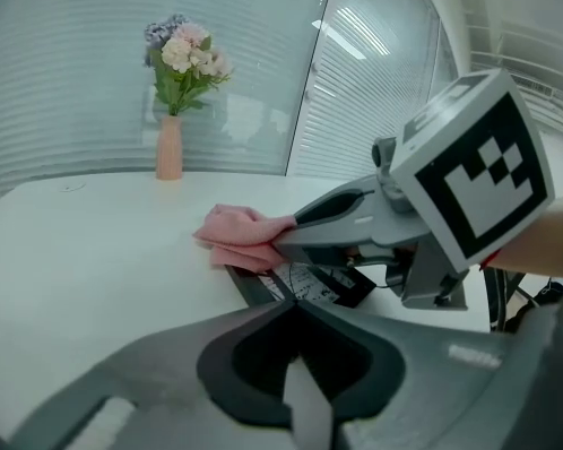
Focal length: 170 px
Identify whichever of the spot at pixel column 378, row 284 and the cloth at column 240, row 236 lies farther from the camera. The more distant is the spot at pixel column 378, row 284.
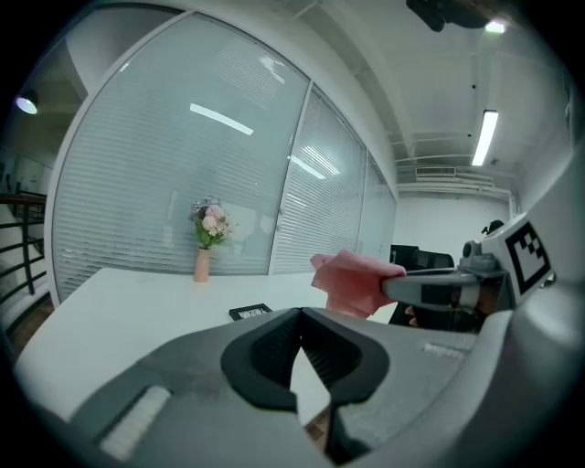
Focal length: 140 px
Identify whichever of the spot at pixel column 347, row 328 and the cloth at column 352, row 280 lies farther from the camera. The more distant is the cloth at column 352, row 280.
